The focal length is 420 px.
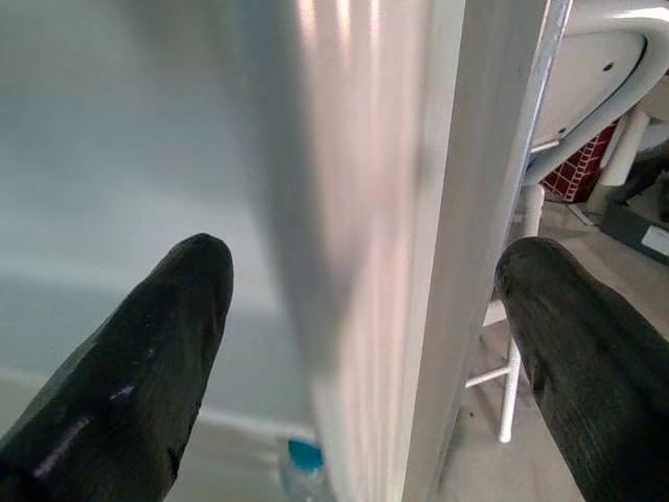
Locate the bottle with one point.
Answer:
(302, 465)

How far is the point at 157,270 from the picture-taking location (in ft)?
0.263

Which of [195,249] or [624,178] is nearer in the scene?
[195,249]

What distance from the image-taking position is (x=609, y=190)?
41.76 inches

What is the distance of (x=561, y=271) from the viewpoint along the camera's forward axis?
0.263ft

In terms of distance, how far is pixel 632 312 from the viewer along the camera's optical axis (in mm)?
69

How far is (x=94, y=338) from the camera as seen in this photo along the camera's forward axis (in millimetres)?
68

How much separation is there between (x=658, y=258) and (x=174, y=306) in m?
1.197

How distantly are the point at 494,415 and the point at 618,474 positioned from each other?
32.90 inches

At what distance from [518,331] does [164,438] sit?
72 millimetres

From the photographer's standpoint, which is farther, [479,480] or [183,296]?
[479,480]

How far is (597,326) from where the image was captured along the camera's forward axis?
69 mm

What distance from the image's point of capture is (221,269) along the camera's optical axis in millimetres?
88

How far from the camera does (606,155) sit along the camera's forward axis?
1056 mm

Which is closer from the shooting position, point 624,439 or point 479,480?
point 624,439

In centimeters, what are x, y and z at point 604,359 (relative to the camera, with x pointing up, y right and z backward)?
(-1.8, 4.2, -6.6)

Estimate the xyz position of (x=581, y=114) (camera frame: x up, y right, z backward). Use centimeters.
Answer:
(12.5, 23.6, -40.1)

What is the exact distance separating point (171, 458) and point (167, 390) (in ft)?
0.052
